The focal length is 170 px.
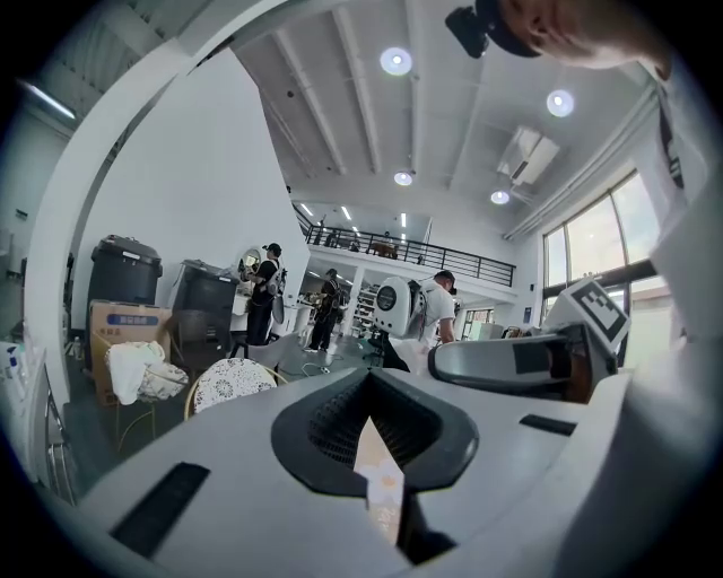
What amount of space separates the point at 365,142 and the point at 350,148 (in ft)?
1.889

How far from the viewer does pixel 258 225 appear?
239.7 cm

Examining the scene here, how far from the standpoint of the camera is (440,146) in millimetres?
3844

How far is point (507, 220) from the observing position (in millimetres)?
4748

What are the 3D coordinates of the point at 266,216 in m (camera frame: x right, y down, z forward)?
(-1.647, -1.179, 2.498)

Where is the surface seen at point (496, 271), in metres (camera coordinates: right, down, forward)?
(4.363, -0.507, 4.847)

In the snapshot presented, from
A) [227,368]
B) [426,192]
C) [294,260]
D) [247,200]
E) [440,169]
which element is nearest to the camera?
[227,368]

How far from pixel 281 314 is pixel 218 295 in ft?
3.728

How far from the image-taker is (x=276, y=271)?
220.4cm

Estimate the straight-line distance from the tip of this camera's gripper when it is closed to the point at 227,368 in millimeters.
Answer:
755

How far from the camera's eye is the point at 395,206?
216.71 inches

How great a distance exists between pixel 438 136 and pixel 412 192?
6.721 feet

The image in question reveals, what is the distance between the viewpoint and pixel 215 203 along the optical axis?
159.1 cm

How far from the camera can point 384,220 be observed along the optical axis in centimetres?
614.4

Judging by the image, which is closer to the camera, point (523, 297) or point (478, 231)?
point (523, 297)

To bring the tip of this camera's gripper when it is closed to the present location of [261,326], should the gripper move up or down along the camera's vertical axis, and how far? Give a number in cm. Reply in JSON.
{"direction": "down", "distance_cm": 52.9}

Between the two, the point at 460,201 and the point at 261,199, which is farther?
the point at 460,201

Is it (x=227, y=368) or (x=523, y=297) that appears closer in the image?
(x=227, y=368)

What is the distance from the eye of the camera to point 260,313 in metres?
2.157

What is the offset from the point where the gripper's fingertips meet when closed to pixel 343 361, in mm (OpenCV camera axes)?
(-391, 1325, 2853)

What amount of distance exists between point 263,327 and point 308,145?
573.5cm

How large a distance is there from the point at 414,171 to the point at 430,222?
1830 mm

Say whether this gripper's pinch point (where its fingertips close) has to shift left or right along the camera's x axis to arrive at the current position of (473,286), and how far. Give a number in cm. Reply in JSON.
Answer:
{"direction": "right", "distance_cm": 345.2}

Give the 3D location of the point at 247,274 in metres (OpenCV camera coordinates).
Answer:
(-1.679, -0.171, 2.172)

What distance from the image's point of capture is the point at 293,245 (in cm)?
340.2

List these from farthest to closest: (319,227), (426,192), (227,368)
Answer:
(319,227) → (426,192) → (227,368)

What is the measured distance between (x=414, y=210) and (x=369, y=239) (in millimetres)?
1843
